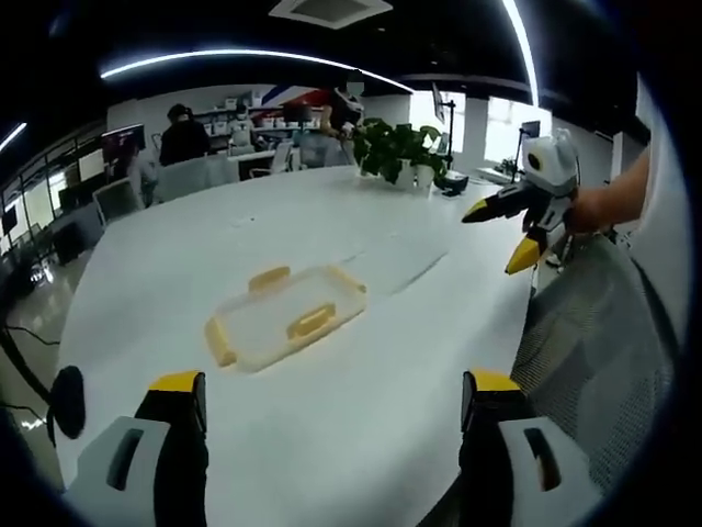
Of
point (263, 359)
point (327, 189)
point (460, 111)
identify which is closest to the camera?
point (263, 359)

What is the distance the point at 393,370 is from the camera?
21.2 cm

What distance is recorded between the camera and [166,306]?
10.50 inches

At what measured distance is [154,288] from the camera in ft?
0.982

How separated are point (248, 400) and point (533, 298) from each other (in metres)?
0.438

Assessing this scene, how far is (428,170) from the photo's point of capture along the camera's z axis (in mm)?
793

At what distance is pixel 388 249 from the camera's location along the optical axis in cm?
43.1

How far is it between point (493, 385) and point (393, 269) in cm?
29.3

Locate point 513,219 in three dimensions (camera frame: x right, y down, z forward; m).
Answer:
(0.636, -0.179, 0.699)

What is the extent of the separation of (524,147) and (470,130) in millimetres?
5613

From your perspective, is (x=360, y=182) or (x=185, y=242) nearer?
(x=185, y=242)

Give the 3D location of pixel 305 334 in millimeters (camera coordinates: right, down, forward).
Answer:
(-41, 69, 230)

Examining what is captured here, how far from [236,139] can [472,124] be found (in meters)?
4.944

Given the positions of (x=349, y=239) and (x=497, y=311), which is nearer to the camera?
(x=497, y=311)

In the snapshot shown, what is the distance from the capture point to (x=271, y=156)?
9.444 feet

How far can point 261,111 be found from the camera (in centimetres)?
373.3

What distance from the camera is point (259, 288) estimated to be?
0.287m

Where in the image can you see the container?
(287, 318)
